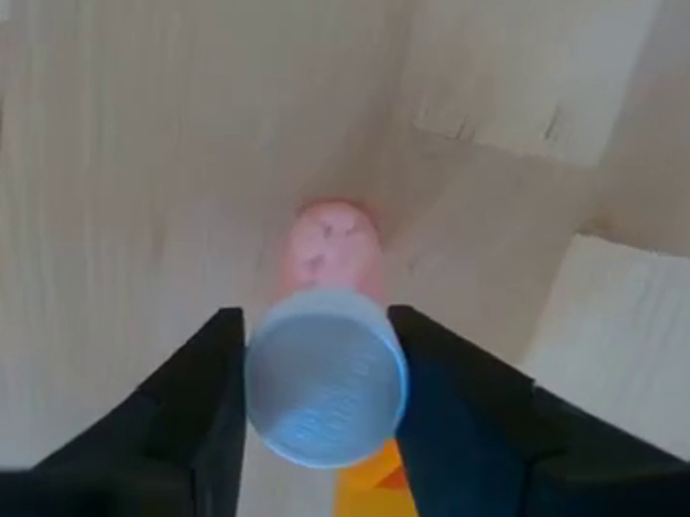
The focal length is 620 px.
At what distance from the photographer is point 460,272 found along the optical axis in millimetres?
139

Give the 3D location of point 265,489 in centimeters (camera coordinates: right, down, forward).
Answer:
(-2.2, 6.2, 16.5)

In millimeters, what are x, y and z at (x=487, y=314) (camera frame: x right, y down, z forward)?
(31, 12, 142)

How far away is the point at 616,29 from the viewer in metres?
0.123

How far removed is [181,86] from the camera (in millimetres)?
129

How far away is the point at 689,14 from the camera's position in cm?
12.1

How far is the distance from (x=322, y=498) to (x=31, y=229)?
0.103 metres

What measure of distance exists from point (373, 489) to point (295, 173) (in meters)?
0.076

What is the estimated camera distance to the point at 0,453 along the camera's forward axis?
0.535 ft

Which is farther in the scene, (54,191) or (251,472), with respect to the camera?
(251,472)

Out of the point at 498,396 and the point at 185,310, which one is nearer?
the point at 498,396

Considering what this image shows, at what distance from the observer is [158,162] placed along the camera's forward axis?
134mm

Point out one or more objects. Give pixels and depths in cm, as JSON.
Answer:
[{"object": "white cap", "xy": [318, 377], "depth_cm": 9.1}]

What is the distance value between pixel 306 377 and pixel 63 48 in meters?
0.094

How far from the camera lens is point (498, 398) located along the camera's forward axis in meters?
0.074

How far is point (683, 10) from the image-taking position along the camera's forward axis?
4.77 inches

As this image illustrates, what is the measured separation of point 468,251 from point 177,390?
0.083 meters

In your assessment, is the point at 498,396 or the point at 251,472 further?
the point at 251,472
